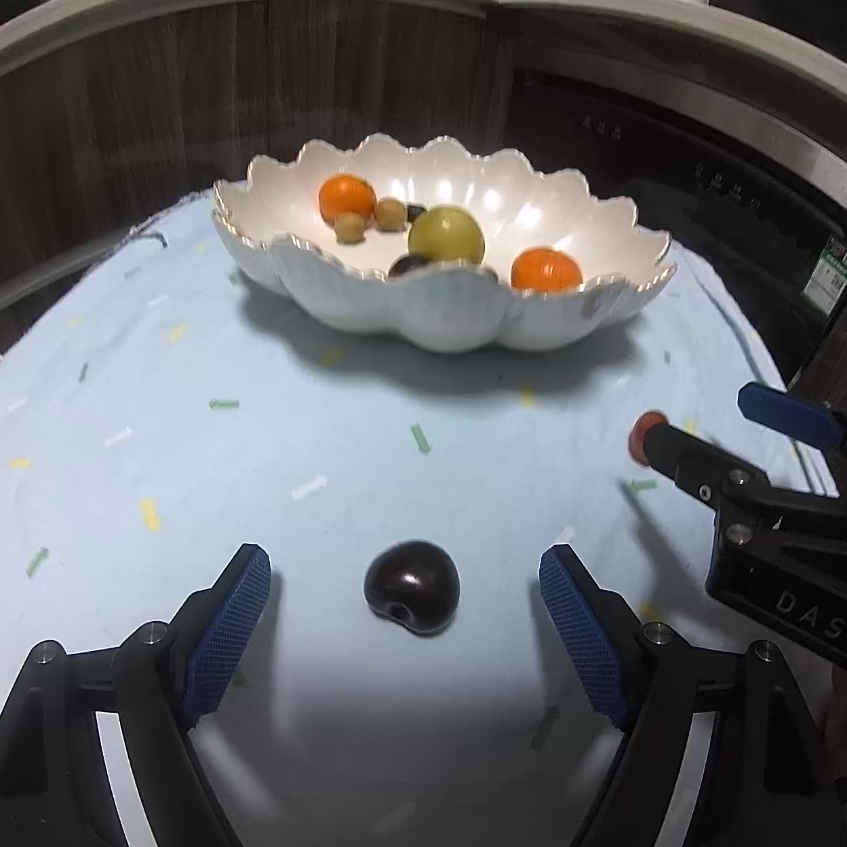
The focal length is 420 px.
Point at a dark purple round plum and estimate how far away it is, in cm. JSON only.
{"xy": [411, 585], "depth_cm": 11.2}
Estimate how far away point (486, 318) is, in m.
0.15
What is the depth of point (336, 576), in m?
0.13
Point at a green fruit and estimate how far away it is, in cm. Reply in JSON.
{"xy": [445, 232], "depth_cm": 21.8}
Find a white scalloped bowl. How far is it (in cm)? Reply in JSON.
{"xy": [445, 306], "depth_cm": 14.8}
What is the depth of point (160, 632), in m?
0.07
